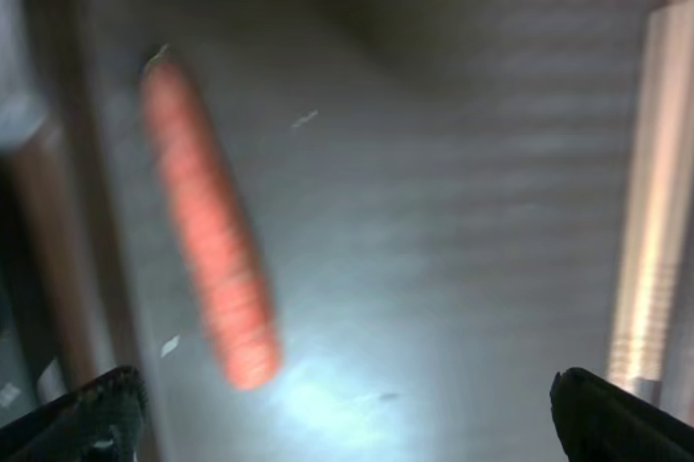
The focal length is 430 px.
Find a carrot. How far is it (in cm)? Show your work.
Pixel: (227, 277)
Endpoints: (162, 53), (257, 385)
Apparent span = √((257 - 162)² + (385 - 53)²) = 345 px
Physical span ≈ 14.6 cm
Depth = focal length × physical span / apparent span = 430 × 14.6 / 345 = 18.2 cm
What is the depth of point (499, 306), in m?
0.23
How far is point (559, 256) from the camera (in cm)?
22.4
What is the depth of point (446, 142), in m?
0.20
